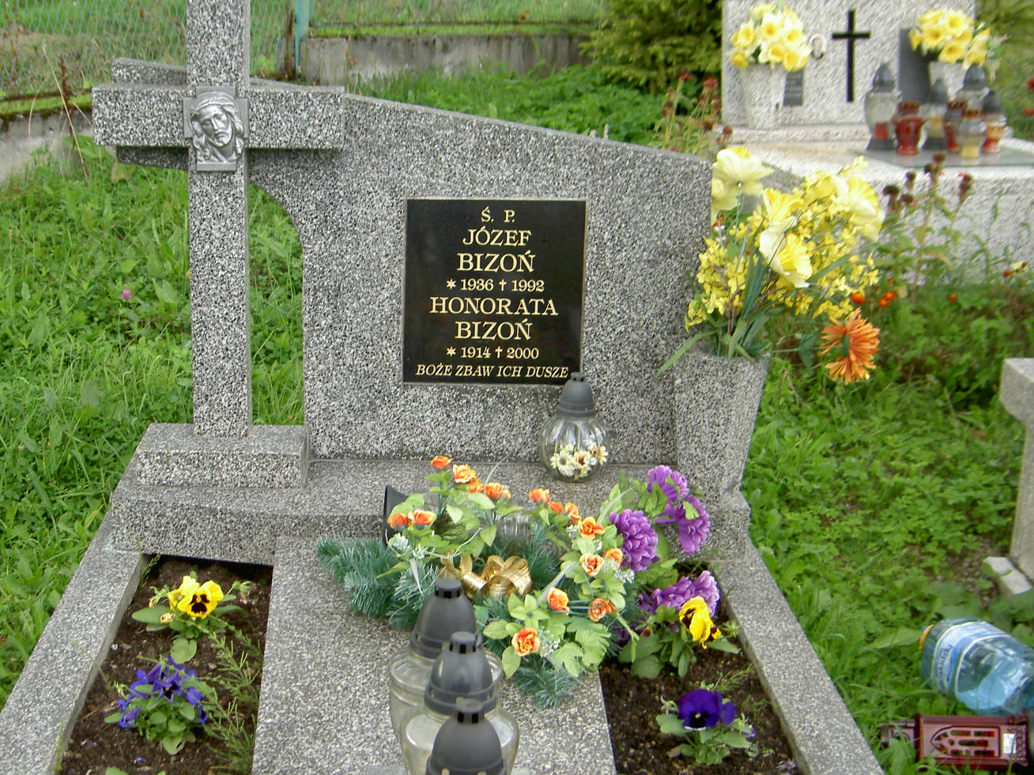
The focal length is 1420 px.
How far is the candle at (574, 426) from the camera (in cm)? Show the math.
Edges: (572, 373), (585, 480)
Actual size ≈ 20.8 cm
Size in the image = √((585 - 572)² + (480 - 373)²) = 108 px
Depth = focal length × actual size / size in the image = 1420 × 20.8 / 108 = 273.5 cm
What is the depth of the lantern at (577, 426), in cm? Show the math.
Edges: (572, 372), (586, 480)
Actual size ≈ 20.8 cm
Size in the image = √((586 - 572)² + (480 - 372)²) = 109 px
Depth = focal length × actual size / size in the image = 1420 × 20.8 / 109 = 271.0 cm
